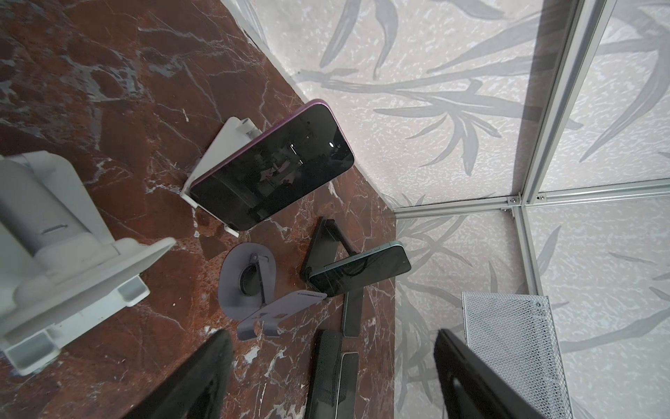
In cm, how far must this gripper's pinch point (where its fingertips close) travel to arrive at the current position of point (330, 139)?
15.5

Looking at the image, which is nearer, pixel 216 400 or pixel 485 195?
pixel 216 400

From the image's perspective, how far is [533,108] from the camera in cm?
43.9

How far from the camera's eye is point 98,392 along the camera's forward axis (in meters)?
0.17

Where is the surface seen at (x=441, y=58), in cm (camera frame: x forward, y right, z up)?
(37.3, 17.1, 22.3)

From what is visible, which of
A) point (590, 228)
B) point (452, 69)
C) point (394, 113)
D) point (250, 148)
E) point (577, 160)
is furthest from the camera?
point (590, 228)

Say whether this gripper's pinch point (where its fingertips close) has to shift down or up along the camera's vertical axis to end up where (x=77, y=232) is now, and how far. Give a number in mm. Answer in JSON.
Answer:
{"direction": "up", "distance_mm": 40}

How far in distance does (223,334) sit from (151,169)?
18.5 cm

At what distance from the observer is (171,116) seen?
8.90 inches

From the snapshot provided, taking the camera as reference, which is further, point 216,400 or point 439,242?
point 439,242

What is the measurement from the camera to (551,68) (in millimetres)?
370

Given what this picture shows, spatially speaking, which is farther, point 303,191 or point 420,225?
point 420,225

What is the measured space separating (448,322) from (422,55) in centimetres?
67.3

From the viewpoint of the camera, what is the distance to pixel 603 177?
58.9 centimetres

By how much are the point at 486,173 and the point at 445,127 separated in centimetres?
23.3

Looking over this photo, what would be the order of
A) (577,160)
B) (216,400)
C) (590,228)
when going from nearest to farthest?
1. (216,400)
2. (577,160)
3. (590,228)

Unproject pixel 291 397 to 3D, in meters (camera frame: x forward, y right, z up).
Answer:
(0.326, -0.059, -0.244)

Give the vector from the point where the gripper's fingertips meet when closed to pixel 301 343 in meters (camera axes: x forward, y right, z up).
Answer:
(0.260, -0.048, -0.138)

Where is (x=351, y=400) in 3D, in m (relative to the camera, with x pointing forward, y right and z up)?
(0.454, 0.035, -0.347)

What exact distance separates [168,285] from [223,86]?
0.694ft

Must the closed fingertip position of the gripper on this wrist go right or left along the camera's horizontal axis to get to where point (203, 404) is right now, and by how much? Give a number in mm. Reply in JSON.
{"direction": "left", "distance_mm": 43}

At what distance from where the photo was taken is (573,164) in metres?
0.56

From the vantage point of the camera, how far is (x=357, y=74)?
1.349ft

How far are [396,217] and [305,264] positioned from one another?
0.59 metres

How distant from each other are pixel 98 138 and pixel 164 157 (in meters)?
0.04

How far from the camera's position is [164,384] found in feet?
0.22

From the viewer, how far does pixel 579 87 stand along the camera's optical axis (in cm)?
34.5
